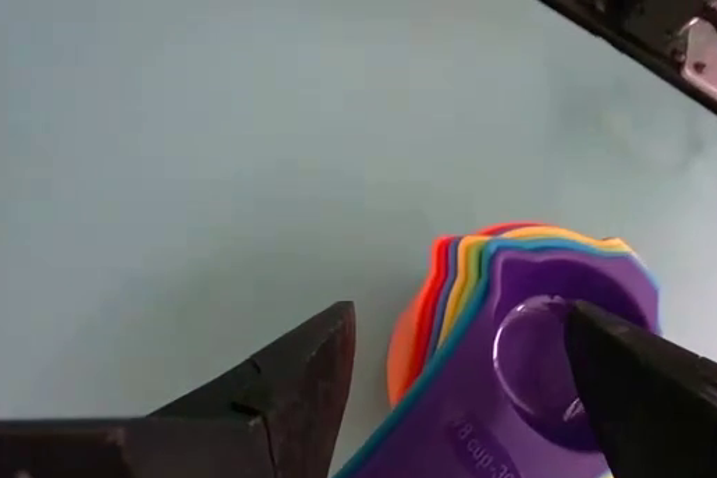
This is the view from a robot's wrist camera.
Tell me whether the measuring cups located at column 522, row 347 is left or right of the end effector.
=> right
